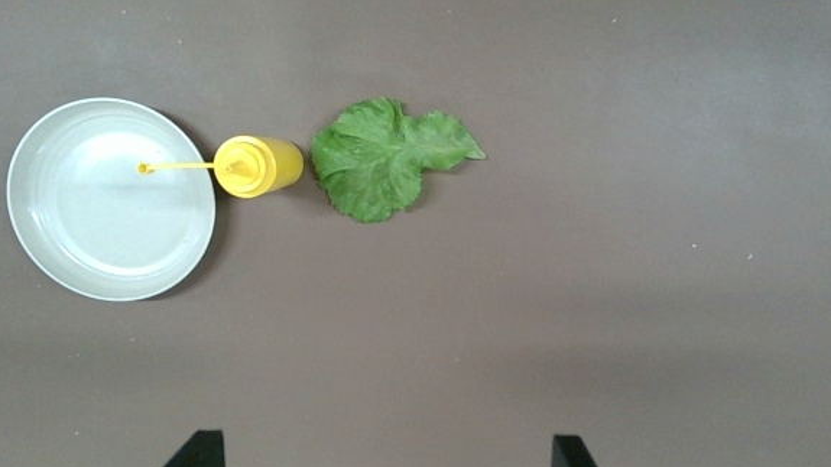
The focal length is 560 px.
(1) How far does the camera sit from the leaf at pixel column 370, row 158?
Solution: 55.3 cm
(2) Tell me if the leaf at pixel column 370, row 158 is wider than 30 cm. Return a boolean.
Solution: false
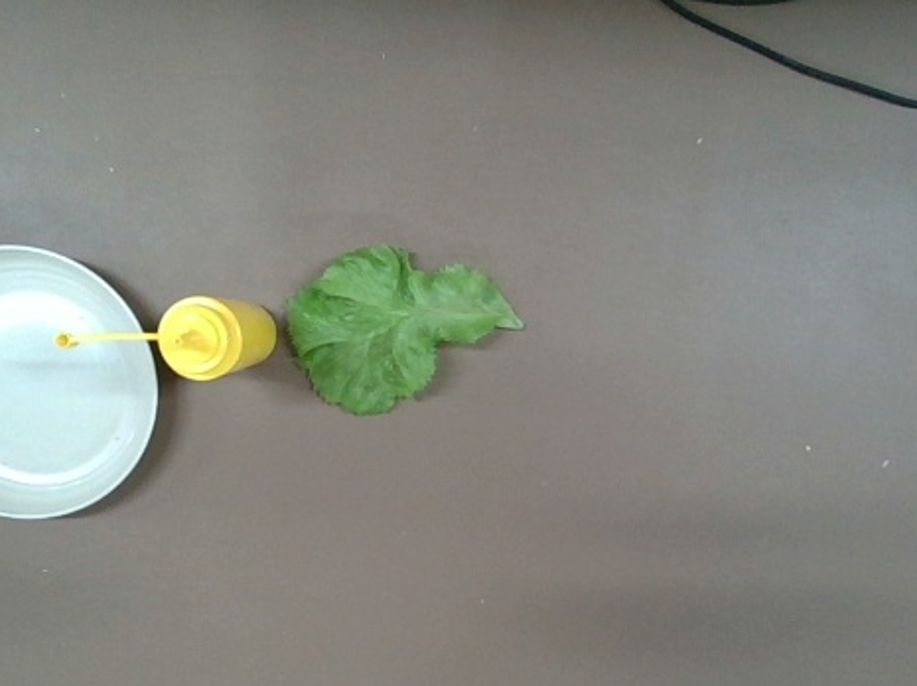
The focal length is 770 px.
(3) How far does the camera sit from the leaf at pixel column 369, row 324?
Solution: 55.8 cm
